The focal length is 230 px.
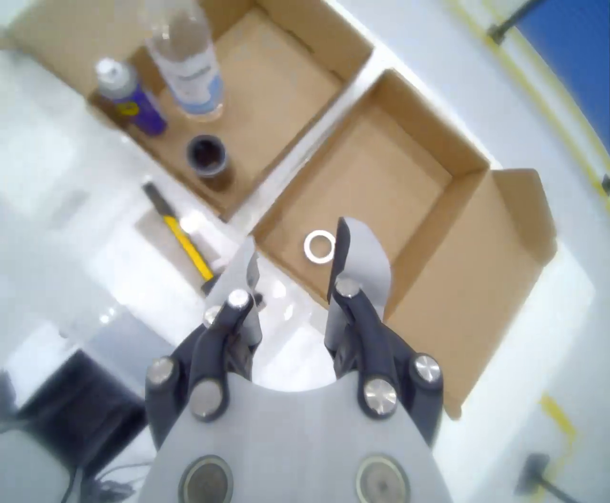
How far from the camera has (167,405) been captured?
6.1 centimetres

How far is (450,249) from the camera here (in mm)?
321

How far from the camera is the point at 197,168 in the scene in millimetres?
265

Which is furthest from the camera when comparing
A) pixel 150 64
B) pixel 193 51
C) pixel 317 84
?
pixel 317 84

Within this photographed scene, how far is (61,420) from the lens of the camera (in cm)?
58.1

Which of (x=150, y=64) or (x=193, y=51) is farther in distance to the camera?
(x=150, y=64)

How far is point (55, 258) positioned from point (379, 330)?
438mm

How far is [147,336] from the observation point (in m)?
0.31

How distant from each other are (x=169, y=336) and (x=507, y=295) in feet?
1.89

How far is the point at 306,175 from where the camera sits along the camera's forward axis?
13.36 inches

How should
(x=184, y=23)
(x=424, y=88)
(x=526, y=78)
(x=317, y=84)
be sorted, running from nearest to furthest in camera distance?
(x=184, y=23)
(x=317, y=84)
(x=424, y=88)
(x=526, y=78)

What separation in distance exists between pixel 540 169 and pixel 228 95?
83.56 inches

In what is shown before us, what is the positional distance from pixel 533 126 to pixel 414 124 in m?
1.91

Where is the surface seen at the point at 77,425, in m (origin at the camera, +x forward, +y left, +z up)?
(0.595, 0.634, -0.523)

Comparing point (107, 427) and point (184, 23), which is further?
point (107, 427)

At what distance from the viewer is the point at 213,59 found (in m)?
0.25

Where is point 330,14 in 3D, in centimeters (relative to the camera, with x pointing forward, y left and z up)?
(29.6, -4.5, 31.7)

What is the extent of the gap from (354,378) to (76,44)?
0.48 m

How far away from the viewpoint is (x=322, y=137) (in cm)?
36.0

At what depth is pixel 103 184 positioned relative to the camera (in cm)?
31.7

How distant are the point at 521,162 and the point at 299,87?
1.86m

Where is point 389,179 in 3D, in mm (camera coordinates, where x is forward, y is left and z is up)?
(375, -150, 106)

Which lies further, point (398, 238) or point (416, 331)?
point (398, 238)
